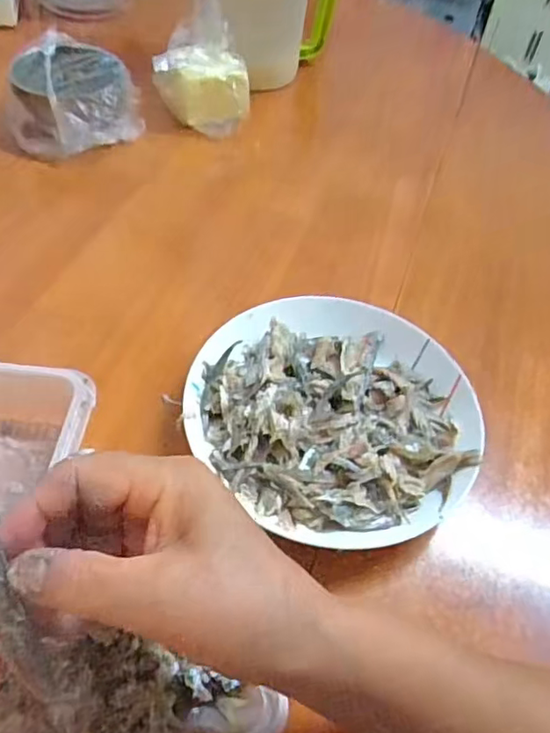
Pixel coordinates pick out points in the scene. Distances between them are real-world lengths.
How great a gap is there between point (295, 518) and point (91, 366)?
8.05 inches

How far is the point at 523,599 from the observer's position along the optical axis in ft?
1.155

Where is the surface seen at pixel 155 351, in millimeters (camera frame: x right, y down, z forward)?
(-98, -12, 471)

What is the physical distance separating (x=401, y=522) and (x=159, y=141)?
51.7 cm

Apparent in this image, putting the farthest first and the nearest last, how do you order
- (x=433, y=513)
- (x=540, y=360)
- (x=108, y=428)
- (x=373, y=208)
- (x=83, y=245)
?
1. (x=373, y=208)
2. (x=83, y=245)
3. (x=540, y=360)
4. (x=108, y=428)
5. (x=433, y=513)

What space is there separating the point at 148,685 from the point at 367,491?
0.163m

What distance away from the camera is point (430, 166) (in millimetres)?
699

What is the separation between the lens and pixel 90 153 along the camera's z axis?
25.20 inches

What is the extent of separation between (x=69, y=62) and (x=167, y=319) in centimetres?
33.7

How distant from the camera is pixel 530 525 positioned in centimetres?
38.6

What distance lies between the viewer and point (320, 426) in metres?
0.399

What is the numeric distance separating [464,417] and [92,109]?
478 millimetres

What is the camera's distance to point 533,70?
8.001ft

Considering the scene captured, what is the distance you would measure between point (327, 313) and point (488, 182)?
341 mm

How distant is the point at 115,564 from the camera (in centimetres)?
20.8

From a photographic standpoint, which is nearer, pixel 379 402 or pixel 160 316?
pixel 379 402

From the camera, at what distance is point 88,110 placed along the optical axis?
587mm

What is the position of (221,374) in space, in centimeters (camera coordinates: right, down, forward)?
(-3.8, 0.6, 41.2)

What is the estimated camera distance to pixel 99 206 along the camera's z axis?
585mm

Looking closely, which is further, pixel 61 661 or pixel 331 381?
pixel 331 381

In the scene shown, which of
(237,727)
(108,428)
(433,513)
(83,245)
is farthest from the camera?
(83,245)

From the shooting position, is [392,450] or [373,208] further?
[373,208]

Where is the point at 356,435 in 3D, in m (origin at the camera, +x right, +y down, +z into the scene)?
(0.056, 0.048, 0.394)
